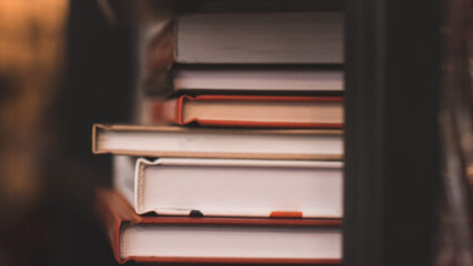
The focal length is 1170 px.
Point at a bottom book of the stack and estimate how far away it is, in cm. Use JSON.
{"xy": [216, 237], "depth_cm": 65.3}
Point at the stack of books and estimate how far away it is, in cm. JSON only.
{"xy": [225, 85], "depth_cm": 68.1}
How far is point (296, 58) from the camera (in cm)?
69.1
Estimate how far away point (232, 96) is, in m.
0.676
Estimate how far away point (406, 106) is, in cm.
53.5
